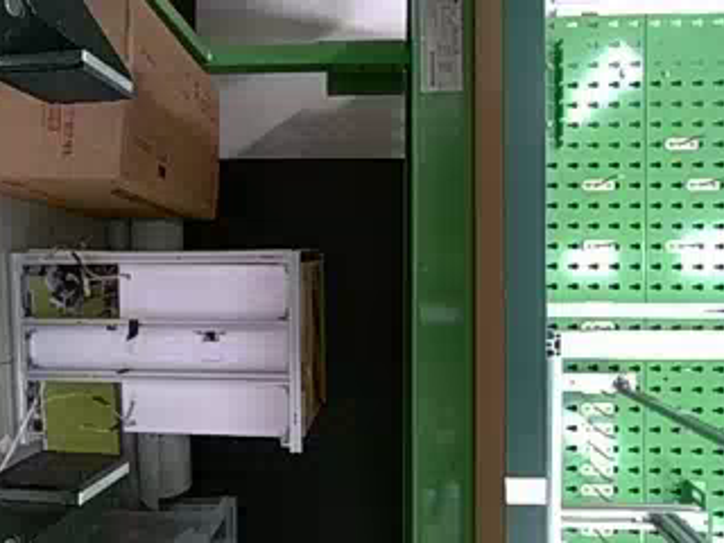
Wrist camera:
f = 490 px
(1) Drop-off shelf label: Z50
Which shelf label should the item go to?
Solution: The item should go to the shelf labelled Z50.
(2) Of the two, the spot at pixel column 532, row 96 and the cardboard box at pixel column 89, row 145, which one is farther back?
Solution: The cardboard box at pixel column 89, row 145
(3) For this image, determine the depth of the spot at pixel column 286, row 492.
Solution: Approx. 126 cm
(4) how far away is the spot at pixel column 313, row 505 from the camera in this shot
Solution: Approx. 126 cm
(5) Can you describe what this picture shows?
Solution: It is a sideways view of a workbench with a green frame and a perforated green panel, with a cardboard box and a white-framed unit with loose wires beneath it.
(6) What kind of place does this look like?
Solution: A workshop or lab
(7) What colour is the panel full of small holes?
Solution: Green
